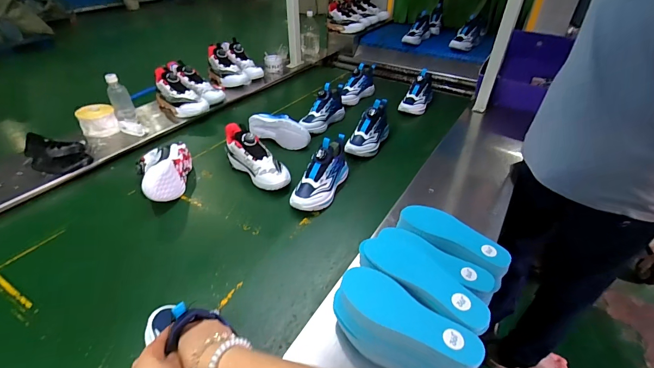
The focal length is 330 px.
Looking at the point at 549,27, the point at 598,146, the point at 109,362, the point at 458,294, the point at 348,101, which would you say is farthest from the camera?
the point at 549,27

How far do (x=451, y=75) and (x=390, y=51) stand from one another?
34.8 cm

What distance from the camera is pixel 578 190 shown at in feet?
2.46

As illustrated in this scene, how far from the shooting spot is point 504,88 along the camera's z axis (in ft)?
3.88

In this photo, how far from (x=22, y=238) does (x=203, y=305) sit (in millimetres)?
486

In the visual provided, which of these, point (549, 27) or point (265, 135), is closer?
point (265, 135)

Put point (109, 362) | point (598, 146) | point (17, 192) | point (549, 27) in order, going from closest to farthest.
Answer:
point (109, 362) → point (598, 146) → point (17, 192) → point (549, 27)

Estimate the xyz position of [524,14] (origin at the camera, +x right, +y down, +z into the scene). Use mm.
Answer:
(912, -779, 1498)

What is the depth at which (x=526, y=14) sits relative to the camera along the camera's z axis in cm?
149.1

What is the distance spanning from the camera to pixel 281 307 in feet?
2.02

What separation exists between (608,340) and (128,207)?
1.62 metres

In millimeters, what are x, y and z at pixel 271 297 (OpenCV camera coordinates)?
(-107, 220, 631)

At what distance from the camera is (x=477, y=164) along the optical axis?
1.30 meters

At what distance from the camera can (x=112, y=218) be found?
781 millimetres

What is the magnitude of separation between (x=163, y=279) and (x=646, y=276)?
1.76 m

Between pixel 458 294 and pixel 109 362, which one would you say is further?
pixel 109 362

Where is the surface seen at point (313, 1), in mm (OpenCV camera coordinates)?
(-86, -1204, 2152)

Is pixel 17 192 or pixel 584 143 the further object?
pixel 17 192

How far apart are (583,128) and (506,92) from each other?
0.50 m

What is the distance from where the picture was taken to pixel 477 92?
115.0 cm

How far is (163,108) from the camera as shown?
1.17 m

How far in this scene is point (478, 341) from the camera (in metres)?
0.43

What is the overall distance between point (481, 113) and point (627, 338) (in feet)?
3.18
